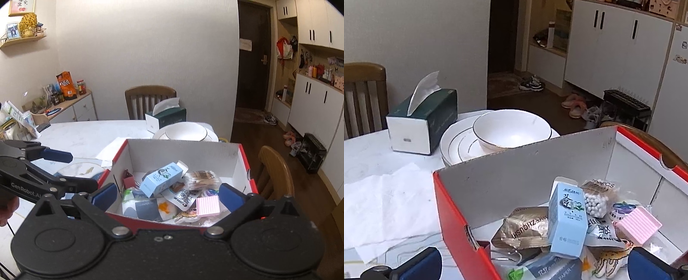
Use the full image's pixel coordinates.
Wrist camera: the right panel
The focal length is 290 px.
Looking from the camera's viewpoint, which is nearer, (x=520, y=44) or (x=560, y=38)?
(x=560, y=38)

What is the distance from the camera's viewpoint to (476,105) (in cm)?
143.1

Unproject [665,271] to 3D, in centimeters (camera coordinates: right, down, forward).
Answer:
(5.8, 4.9, 9.3)

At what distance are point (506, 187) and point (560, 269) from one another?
13.1 centimetres

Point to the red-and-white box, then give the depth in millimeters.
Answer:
(620, 150), 420 millimeters

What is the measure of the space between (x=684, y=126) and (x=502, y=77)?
196.2 centimetres

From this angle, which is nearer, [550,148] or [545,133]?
[550,148]

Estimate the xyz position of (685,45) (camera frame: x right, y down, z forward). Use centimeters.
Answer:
(106.2, -64.2, 158.3)

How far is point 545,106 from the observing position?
8.451ft

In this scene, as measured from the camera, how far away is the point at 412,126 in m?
0.483

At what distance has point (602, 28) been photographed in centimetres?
214.7

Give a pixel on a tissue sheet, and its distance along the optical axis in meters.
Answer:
[383,209], 0.381 meters

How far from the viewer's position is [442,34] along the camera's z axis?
1168mm

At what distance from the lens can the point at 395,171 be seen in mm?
466

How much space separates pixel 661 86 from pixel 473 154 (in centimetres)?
175.8

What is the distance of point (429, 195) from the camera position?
0.415m

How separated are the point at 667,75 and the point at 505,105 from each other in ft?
4.466

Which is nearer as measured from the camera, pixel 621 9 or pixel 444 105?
pixel 444 105

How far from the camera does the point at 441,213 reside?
0.303m
